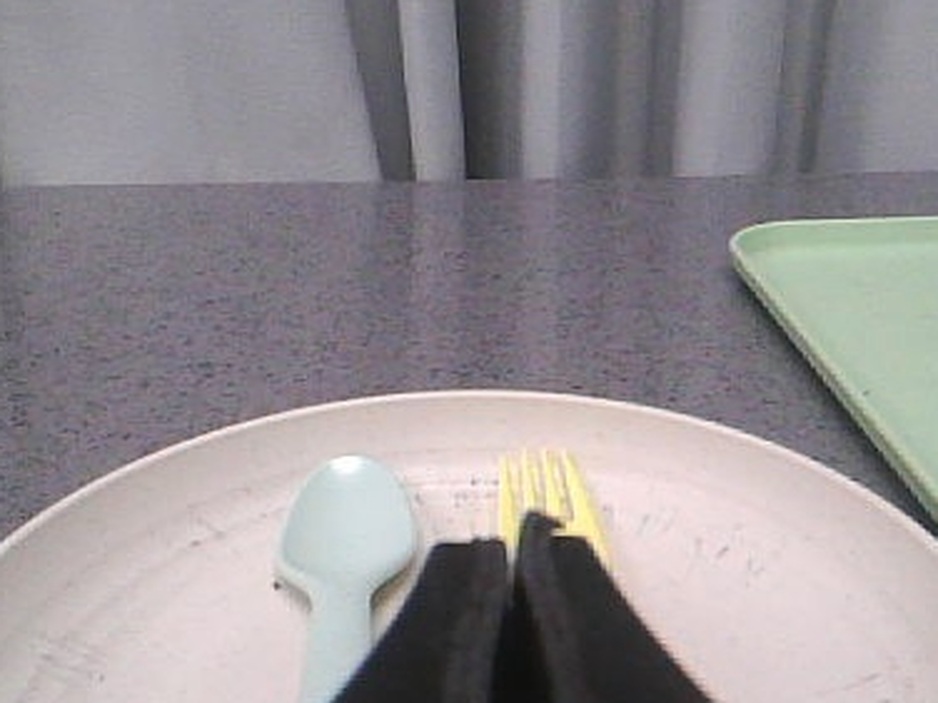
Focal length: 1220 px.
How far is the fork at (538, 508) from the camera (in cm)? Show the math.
Actual span ~ 2.5 cm
Endpoints: (500, 508), (597, 508)
Apparent span = 597 - 500 = 97 px
Distance = focal length * actual span / apparent span = 1220 * 2.5 / 97 = 31.4 cm
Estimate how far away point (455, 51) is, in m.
0.631
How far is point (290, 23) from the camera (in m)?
0.608
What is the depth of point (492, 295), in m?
0.478
